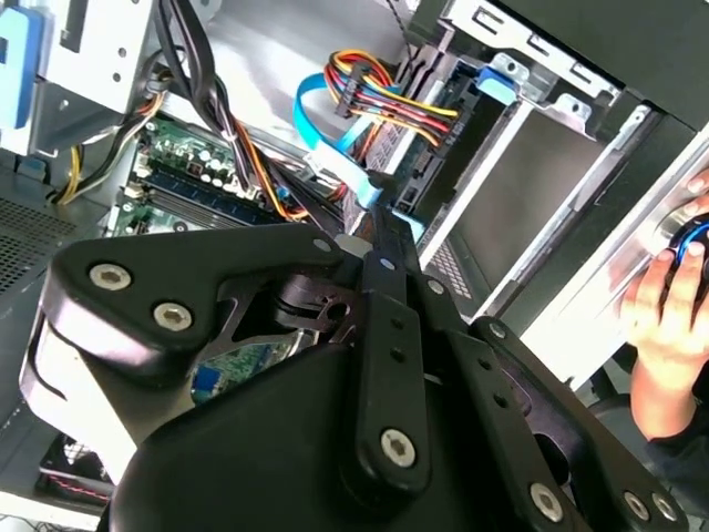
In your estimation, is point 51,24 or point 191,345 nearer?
point 191,345

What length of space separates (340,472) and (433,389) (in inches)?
1.34

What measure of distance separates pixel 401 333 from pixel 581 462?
0.046 metres

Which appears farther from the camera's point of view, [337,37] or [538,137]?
[337,37]

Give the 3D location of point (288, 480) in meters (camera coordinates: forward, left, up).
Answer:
(0.060, 0.009, -0.030)

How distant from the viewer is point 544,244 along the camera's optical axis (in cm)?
21.4

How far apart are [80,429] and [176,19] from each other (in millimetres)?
188

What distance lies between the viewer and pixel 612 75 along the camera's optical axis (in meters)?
0.172

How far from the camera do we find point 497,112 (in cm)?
19.6

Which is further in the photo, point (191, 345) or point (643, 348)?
point (643, 348)

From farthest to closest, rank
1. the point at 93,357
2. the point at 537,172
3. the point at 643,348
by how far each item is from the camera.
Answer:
the point at 643,348 → the point at 537,172 → the point at 93,357

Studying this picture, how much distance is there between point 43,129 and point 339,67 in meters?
0.134

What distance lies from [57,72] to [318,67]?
192 millimetres

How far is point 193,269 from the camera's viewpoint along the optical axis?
8.2 centimetres

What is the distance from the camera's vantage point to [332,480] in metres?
0.063

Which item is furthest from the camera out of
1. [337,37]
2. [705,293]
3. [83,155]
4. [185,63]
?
[705,293]

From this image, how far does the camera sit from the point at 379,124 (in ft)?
0.879

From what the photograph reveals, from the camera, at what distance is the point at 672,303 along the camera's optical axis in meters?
0.389

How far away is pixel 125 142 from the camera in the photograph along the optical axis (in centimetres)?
32.4

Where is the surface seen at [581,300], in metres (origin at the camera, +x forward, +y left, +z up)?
(0.449, -0.235, -0.039)

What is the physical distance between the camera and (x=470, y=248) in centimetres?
32.0

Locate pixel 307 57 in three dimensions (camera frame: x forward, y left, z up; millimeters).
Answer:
(320, 34, 151)

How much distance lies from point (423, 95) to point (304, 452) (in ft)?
0.590
